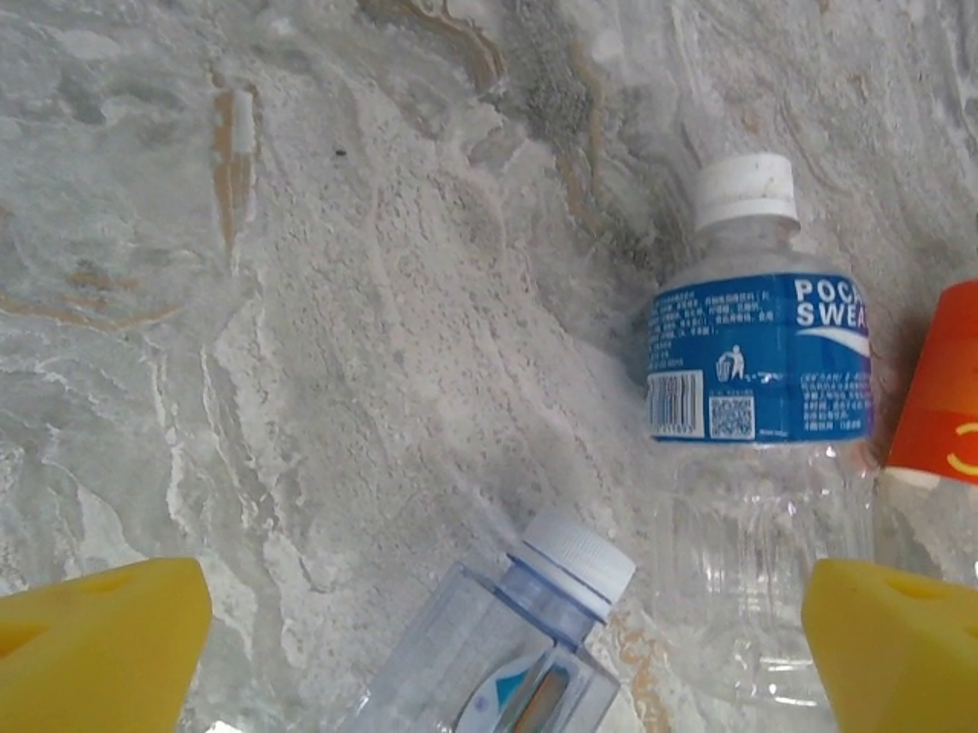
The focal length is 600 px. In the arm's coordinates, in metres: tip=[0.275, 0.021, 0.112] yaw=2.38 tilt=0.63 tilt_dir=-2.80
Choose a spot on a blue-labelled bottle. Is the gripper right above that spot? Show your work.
Blue-labelled bottle: pixel (760, 361)
Where the gripper would land: (406, 513)
Offset right in the picture: about 0.088 m
Offset up in the picture: about 0.044 m
Picture right, in the arm's axes = (cos(yaw), sin(yaw)) = (cos(2.38), sin(2.38)) = (-0.724, 0.690)
Picture up, in the arm's axes = (-sin(yaw), cos(yaw)) = (-0.690, -0.724)
Move = offset right * picture right + offset up * picture up = 0.088 * (-0.724, 0.690) + 0.044 * (-0.690, -0.724) = (-0.094, 0.029) m
Goal = tip + move = (0.275, 0.021) + (-0.094, 0.029) = (0.181, 0.050) m
Distance to move = sqrt((-0.094)^2 + 0.029^2) = 0.098 m
Lined up (within 0.02 m)? 0.098 >= 0.02, so no
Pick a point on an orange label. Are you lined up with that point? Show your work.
Orange label: pixel (937, 405)
Where the gripper would land: (406, 513)
Offset right in the picture: about 0.188 m
Offset up in the picture: about 0.034 m
Picture right, in the arm's axes = (cos(yaw), sin(yaw)) = (cos(2.38), sin(2.38)) = (-0.724, 0.690)
Picture up, in the arm's axes = (-sin(yaw), cos(yaw)) = (-0.690, -0.724)
Move = offset right * picture right + offset up * picture up = 0.188 * (-0.724, 0.690) + 0.034 * (-0.690, -0.724) = (-0.160, 0.105) m
Goal = tip + move = (0.275, 0.021) + (-0.160, 0.105) = (0.115, 0.126) m
Distance to move = sqrt((-0.160)^2 + 0.105^2) = 0.191 m
Lined up (within 0.02 m)? 0.191 >= 0.02, so no
